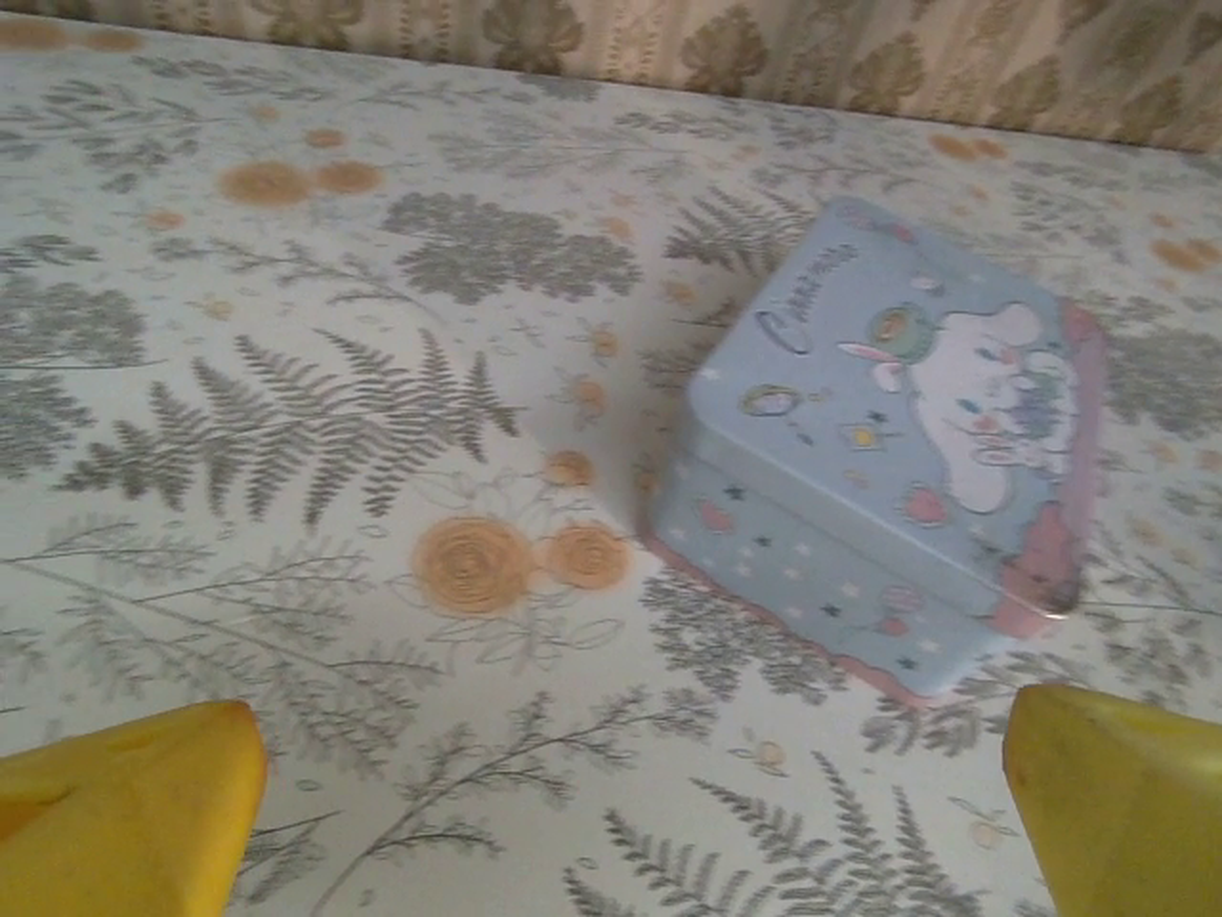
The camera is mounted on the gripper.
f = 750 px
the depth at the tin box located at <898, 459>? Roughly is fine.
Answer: Roughly 23 centimetres.
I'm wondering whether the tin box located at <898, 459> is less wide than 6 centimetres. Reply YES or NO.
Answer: NO
